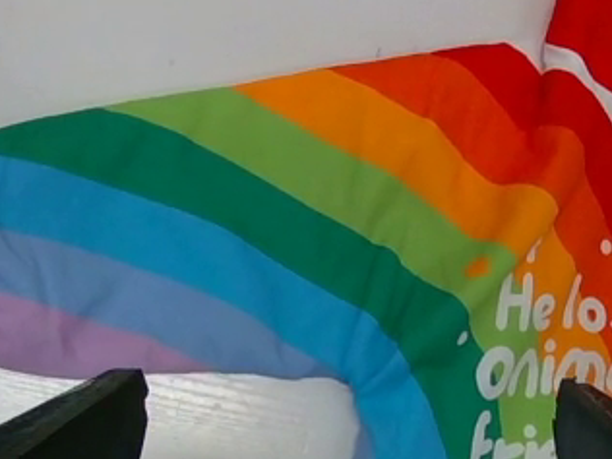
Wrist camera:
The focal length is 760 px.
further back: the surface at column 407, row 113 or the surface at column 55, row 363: the surface at column 407, row 113
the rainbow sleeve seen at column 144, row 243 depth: 14.6 in
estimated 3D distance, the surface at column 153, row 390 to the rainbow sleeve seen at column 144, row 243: 2.7 in
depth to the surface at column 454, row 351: 14.6 in
